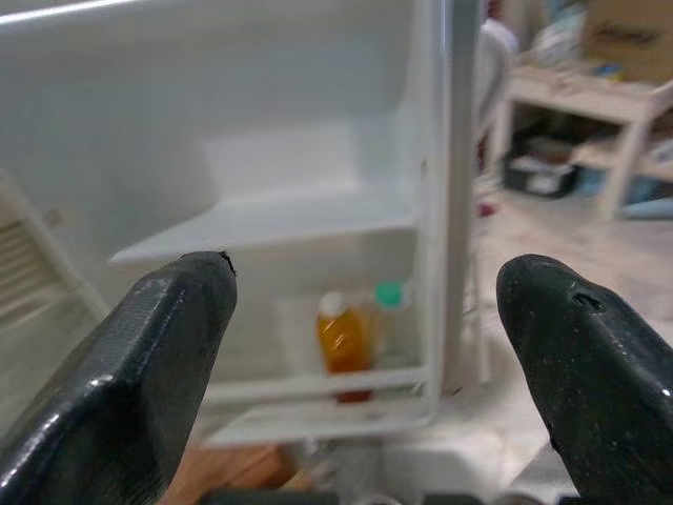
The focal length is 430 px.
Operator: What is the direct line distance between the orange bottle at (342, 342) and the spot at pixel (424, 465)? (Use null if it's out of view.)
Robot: Around 43.9 centimetres.
